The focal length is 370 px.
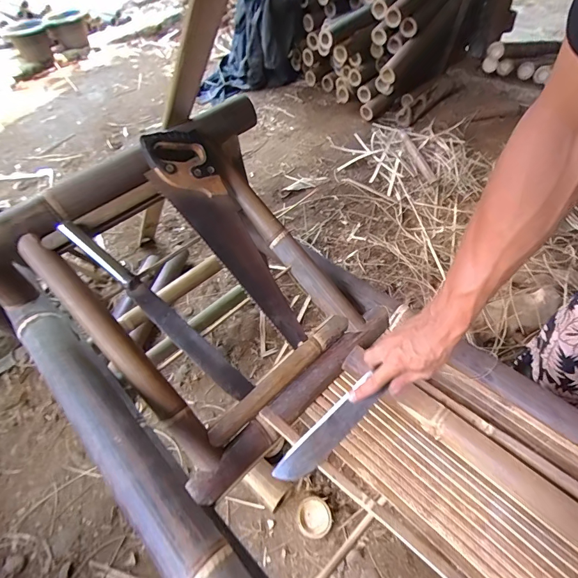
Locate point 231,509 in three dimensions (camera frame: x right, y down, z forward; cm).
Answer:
(-13.2, 50.9, 86.1)

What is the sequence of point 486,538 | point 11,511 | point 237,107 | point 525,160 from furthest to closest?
point 11,511, point 237,107, point 486,538, point 525,160

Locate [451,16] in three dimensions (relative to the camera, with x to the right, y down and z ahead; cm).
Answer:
(77.7, -129.9, 178.1)

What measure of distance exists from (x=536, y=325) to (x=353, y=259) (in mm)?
571

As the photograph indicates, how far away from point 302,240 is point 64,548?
1095mm

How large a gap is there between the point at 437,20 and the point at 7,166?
2.11 m

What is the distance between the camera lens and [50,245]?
0.61 metres

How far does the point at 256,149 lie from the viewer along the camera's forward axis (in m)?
1.76

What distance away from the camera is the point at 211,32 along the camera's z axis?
574mm

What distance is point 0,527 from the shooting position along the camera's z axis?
855mm

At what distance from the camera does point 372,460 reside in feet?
1.98

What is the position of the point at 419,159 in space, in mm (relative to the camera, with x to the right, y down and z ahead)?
(556, -553, 1594)

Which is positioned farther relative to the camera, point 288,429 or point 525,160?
point 288,429

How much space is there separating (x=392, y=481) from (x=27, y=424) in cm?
95.8

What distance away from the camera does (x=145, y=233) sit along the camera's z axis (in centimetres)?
138.8

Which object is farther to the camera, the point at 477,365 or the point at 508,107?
the point at 508,107

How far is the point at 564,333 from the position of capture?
66.3 centimetres

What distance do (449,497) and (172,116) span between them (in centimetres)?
82.1

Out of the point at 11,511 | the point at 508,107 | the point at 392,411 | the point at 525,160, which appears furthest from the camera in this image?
the point at 508,107

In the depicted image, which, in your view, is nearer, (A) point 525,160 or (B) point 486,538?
(A) point 525,160

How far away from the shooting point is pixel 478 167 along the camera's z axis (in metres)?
1.53

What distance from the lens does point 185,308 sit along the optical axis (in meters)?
1.22

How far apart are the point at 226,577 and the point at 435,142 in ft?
5.77
